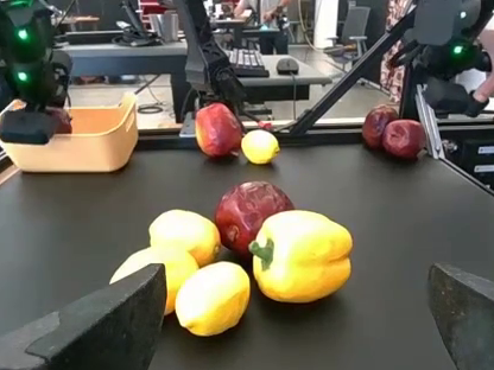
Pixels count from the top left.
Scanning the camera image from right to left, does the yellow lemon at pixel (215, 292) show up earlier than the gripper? No
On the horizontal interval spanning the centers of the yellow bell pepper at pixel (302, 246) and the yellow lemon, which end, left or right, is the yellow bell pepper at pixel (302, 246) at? Right
